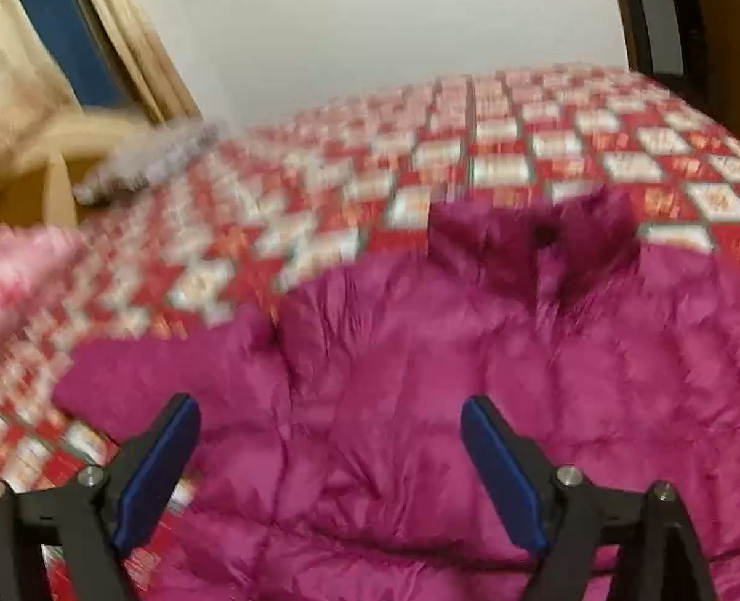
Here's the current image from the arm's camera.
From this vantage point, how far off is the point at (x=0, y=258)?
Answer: 23.8 inches
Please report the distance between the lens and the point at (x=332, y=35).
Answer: 62.1 inches
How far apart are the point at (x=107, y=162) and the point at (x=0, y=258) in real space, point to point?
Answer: 30.0 inches
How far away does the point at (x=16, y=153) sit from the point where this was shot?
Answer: 31.2 inches
